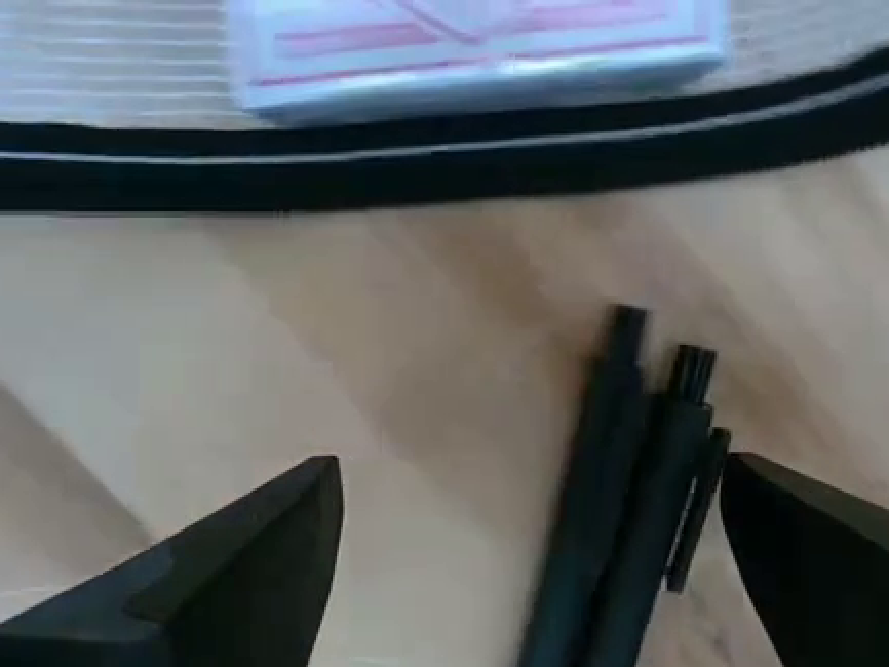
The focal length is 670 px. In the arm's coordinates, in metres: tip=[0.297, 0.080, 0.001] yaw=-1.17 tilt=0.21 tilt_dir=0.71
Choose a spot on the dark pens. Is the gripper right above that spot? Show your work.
Dark pens: at (614, 522)
Spot straight below the gripper: (538, 466)
Offset right in the image ≈ 0.014 m
Offset up in the image ≈ -0.009 m
Image right, in the arm's axes = (cos(yaw), sin(yaw)) = (cos(-1.17), sin(-1.17)) = (0.390, -0.921)
Image up, in the arm's axes = (-sin(yaw), cos(yaw)) = (0.921, 0.390)
Move = offset right × image right + offset up × image up = 0.014 × (0.390, -0.921) + (-0.009) × (0.921, 0.390) = (-0.003, -0.016) m
Goal = tip + move = (0.297, 0.080) + (-0.003, -0.016) = (0.294, 0.064) m
Distance to move = √((-0.003)² + (-0.016)²) = 0.016 m
Lined up (within 0.02 m)? 0.016 < 0.02, so yes
